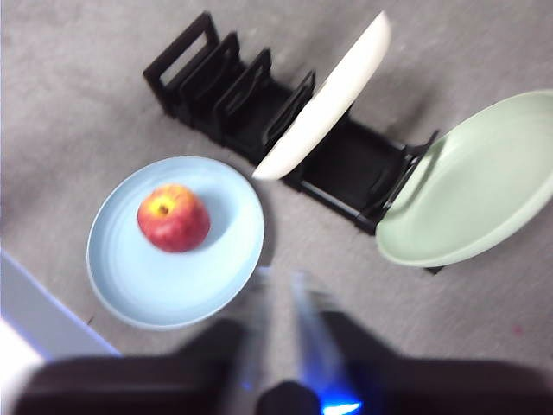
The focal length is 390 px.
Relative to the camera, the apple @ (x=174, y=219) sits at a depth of 0.392 m.
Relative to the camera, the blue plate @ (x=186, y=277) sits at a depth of 0.433 m.
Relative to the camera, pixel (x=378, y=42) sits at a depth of 0.311 m.
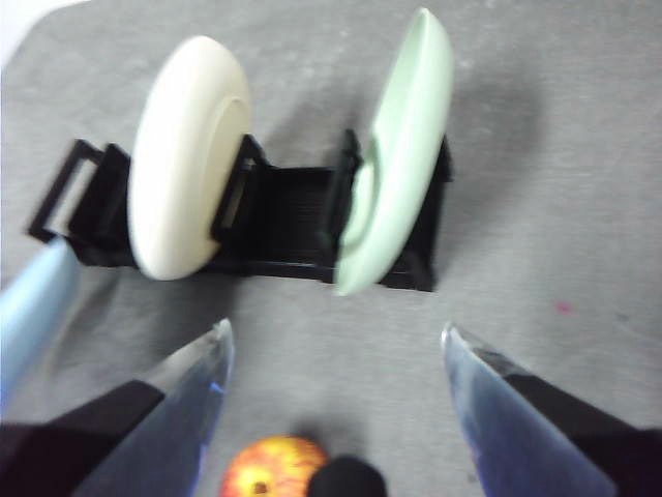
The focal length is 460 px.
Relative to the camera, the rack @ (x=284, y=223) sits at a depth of 0.453 m.
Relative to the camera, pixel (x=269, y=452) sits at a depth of 0.295 m.
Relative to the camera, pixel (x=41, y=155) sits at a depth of 0.654 m.
